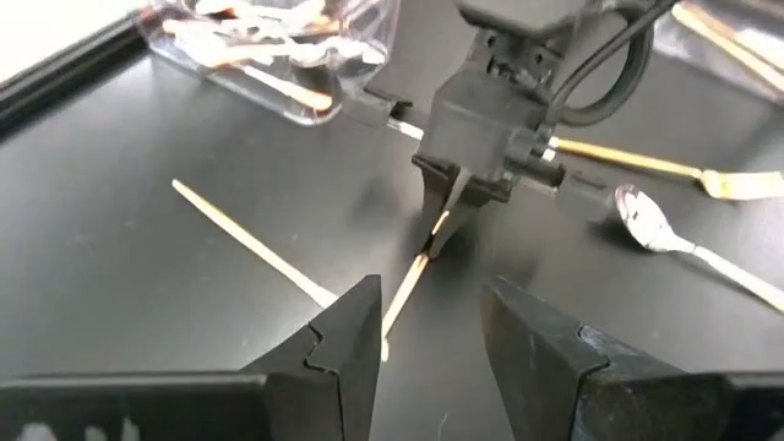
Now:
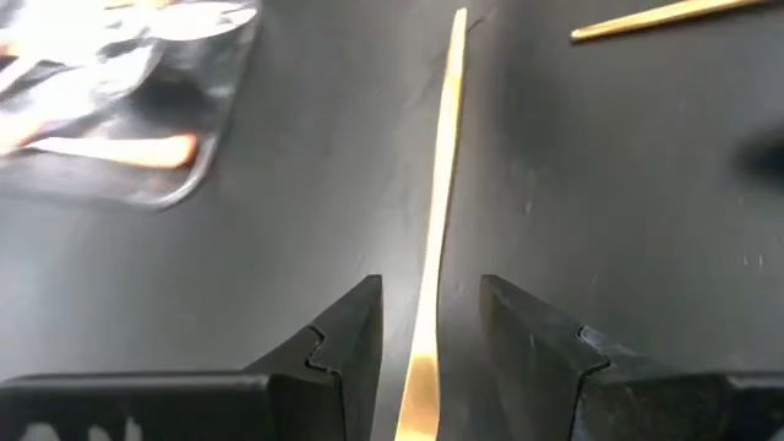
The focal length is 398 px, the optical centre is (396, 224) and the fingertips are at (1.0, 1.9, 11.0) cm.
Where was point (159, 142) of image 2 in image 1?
[312, 95]
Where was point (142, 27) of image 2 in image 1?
[318, 33]
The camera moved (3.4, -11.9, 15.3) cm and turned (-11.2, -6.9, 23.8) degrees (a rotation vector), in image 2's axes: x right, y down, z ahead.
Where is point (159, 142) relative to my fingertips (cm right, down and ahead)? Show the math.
In image 1: (312, 95)
Lens distortion: small
Corrected for the turn = (312, 95) rotated by (11.2, 6.9, -23.8) degrees = (292, 48)
Parallax in x = 292 − 159 = 133 px
Pixels from centre = 292 − 396 = -104 px
Depth = (focal length × move right − pixels from centre × move ahead) ÷ parallax = (398 × 3.4 − (-104) × 15.3) ÷ 133 = (1353.2 − (-1591.2)) ÷ 133 = 2944.4 ÷ 133 = 22.1 cm
Right of the camera = (x − centre x) × depth ÷ focal length = (159 − 396) × 22.1 ÷ 398 = -13.2 cm
Down from the camera = (y − centre y) × depth ÷ focal length = (142 − 224) × 22.1 ÷ 398 = -4.6 cm
From the fingertips = (right, down, depth) − fingertips = (-13.2, -4.6, 22.1) − (1.0, 1.9, 11.0) = (-14.2, -6.5, 11.1) cm
Between the fingers? no
